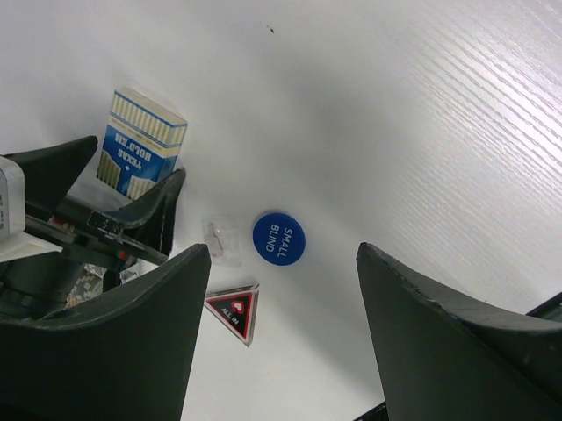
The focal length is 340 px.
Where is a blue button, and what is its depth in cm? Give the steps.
Location: (279, 240)
Edges: (279, 213), (279, 265)
Span in pixels = 265 - 213 = 52 px
True span ≈ 4.8 cm
Distance from the camera = focal length * true span / span in pixels = 340 * 4.8 / 52 = 31.4 cm
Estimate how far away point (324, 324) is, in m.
0.314
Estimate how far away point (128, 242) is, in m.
0.245
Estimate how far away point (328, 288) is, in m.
0.301
